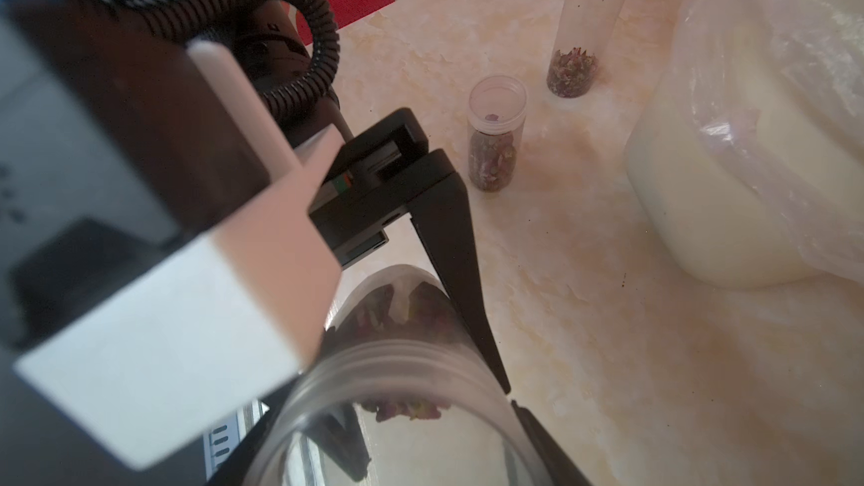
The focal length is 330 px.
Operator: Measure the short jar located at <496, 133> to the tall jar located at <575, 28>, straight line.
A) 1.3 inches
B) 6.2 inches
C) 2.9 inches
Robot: B
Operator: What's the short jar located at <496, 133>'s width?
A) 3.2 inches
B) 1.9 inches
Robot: B
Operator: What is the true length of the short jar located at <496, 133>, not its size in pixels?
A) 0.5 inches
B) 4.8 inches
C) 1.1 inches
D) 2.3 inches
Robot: B
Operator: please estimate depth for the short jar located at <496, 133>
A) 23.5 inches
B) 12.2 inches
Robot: B
